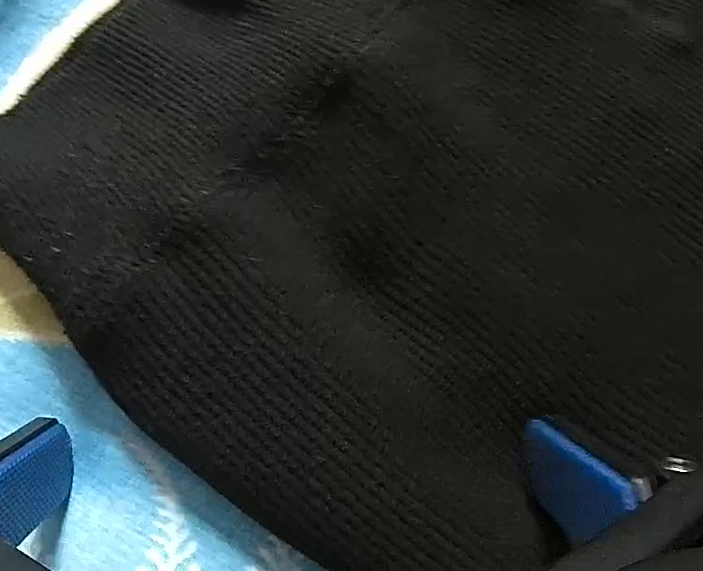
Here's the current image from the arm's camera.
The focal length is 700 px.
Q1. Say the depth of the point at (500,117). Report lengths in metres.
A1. 0.154 m

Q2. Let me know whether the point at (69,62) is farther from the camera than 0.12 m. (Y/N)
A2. Y

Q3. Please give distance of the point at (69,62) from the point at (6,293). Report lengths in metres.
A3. 0.064 m

